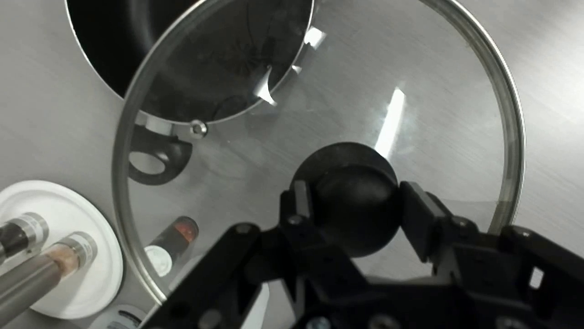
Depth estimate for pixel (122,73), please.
37.8 centimetres.
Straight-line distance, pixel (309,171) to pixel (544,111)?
37.2 centimetres.
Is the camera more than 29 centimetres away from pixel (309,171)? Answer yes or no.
No.
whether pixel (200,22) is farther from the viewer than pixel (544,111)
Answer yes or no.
No.
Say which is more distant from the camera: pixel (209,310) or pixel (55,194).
Pixel (55,194).
